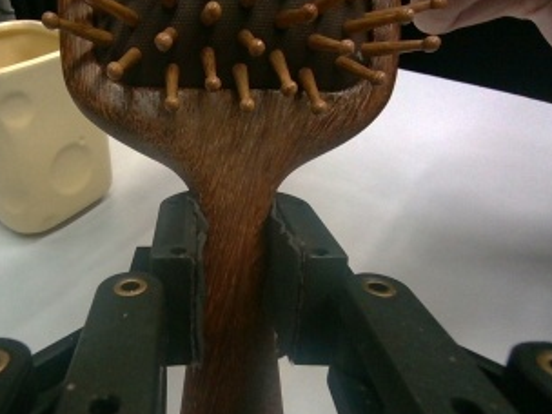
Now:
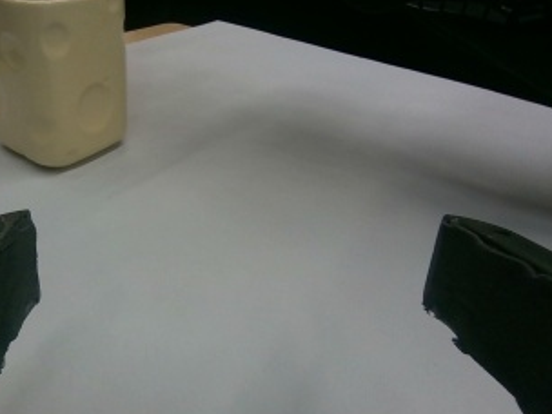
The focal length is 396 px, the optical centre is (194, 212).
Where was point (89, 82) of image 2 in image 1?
[61, 144]
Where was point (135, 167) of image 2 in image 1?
[120, 226]
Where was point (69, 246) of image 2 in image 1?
[43, 336]
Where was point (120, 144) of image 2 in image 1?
[104, 199]
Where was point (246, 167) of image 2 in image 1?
hidden
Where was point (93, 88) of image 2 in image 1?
[66, 149]
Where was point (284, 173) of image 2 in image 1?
hidden
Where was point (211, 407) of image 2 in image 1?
out of view
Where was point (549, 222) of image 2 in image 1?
out of view
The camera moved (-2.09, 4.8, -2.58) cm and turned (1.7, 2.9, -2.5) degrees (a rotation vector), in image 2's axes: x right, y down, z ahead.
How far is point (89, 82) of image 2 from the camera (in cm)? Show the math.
Same point in image 1: (61, 144)
Lens distortion: small
With the camera's turn undone = (61, 144) rotated by (-1.7, -2.9, 2.5) degrees = (42, 149)
Parallax in y = 149 - 82 = 67 px
Pixels from centre = 149 - 212 = -63 px
Depth = (focal length · move down - pixels from centre · move ahead) / parallax = (396 · 4.8 - (-63) · (-2.58)) / 67 = (1900.8 - 162.54) / 67 = 1738.26 / 67 = 25.9 cm
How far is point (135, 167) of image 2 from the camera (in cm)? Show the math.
Same point in image 1: (120, 226)
Lens distortion: small
With the camera's turn undone = (120, 226) rotated by (-1.7, -2.9, 2.5) degrees = (98, 234)
Parallax in y = 234 - 167 = 67 px
Pixels from centre = 234 - 212 = 22 px
Depth = (focal length · move down - pixels from centre · move ahead) / parallax = (396 · 4.8 - 22 · (-2.58)) / 67 = (1900.8 - (-56.76)) / 67 = 1957.56 / 67 = 29.2 cm
